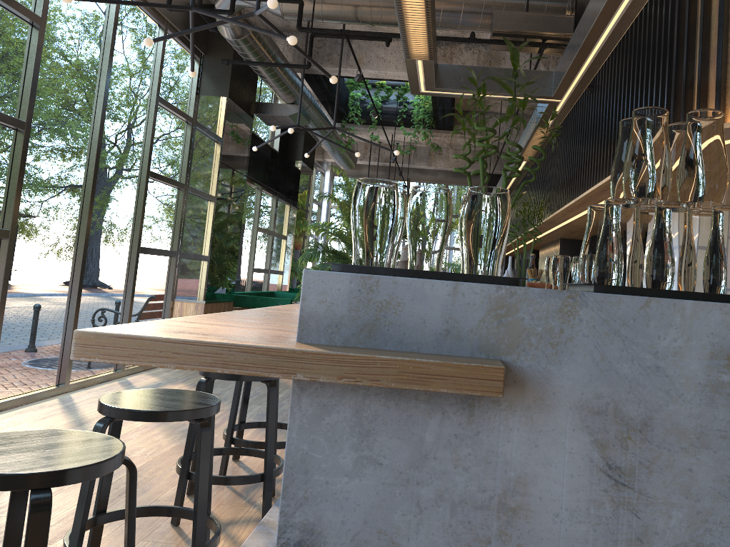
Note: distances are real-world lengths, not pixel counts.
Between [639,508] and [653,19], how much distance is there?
3.28 meters

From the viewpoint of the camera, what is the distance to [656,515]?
124 centimetres

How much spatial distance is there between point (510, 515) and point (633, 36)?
369cm

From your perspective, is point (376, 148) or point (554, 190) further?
point (376, 148)

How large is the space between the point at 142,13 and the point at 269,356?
631 centimetres

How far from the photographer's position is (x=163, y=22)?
6.82 metres

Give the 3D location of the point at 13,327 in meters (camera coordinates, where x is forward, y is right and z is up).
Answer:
(5.20, -2.68, -0.40)

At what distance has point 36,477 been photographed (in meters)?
1.54

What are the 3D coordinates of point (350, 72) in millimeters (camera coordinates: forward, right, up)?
(8513, -208, 2738)

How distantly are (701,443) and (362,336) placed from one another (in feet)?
2.33

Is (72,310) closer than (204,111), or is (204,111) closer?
(72,310)

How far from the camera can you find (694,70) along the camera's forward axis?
10.0 feet

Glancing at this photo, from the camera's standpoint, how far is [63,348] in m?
5.87

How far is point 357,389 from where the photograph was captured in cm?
133

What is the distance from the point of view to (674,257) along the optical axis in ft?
4.21

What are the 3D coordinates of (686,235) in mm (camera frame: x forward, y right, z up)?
(1292, 684, 79)

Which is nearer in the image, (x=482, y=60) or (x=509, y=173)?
(x=509, y=173)

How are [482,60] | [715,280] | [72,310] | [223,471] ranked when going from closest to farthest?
[715,280]
[223,471]
[72,310]
[482,60]

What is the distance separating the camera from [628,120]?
1418 mm

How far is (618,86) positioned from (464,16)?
1.70 metres

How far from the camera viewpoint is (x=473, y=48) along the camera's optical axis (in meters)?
8.19

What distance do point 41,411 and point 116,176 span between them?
233cm

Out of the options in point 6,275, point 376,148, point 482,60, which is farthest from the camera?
point 376,148
